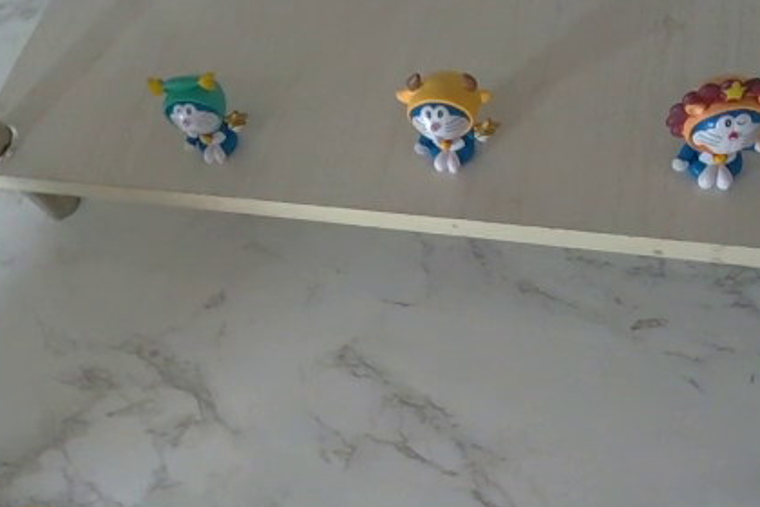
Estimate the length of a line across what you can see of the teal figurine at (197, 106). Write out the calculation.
Real size ≈ 4.6 cm
Edges: (175, 78), (232, 152)
Size in pixels = sqrt((232 - 175)^2 + (152 - 78)^2) = 93 px
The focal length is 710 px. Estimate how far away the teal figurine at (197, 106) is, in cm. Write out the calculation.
Depth = focal length * real size / size in pixels = 710 * 4.6 / 93 = 35.1 cm
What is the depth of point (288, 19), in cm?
39.0
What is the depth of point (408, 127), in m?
0.33
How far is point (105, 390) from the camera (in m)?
0.39
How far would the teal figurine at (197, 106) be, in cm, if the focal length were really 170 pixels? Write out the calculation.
Depth = focal length * real size / size in pixels = 170 * 4.6 / 93 = 8.4 cm
